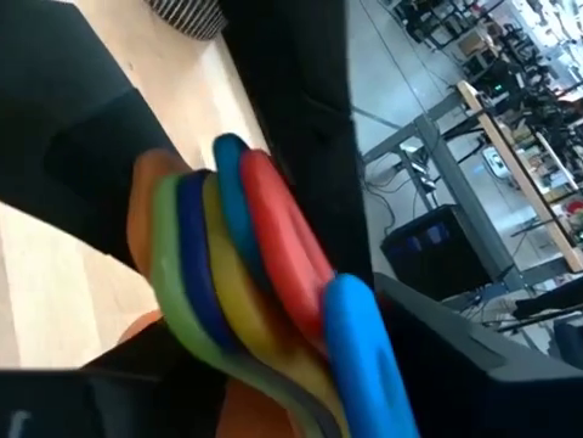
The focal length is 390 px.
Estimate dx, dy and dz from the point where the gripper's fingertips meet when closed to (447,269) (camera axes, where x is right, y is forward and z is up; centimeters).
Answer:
(89.9, 224.9, -27.5)

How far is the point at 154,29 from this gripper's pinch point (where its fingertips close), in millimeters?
401

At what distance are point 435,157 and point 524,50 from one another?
6.344 feet

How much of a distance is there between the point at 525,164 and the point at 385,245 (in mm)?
930

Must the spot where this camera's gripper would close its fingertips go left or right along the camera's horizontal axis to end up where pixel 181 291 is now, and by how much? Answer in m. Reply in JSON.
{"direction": "left", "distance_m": 0.017}

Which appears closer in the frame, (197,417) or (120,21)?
(197,417)

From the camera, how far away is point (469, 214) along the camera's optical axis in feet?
7.86

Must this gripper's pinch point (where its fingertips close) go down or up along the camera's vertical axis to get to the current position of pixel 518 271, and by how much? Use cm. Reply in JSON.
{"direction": "down", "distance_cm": 28.3}

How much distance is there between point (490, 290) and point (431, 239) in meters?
0.45

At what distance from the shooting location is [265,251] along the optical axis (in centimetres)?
6.0

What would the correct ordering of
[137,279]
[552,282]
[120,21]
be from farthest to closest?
[552,282]
[120,21]
[137,279]

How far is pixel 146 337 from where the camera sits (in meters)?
0.07

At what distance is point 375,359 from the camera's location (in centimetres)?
5.6

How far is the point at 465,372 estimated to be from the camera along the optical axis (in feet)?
0.21

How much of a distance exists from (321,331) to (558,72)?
4372mm

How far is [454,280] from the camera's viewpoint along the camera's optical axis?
7.623ft

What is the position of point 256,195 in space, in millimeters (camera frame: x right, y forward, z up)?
(-6, 63, 4)

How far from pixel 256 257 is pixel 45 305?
21.3 centimetres

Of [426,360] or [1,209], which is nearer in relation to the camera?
[426,360]

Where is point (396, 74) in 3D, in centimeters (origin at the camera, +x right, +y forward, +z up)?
(107.0, 413.7, 148.1)

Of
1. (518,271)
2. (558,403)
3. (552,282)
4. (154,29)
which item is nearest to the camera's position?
(558,403)

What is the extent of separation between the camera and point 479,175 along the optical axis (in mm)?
2684

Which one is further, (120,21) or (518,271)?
(518,271)

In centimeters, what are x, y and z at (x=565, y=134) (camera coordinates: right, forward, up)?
(196.7, 298.6, 60.9)

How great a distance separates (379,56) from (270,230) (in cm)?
437.2

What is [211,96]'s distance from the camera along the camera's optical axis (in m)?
0.43

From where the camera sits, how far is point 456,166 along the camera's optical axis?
8.473ft
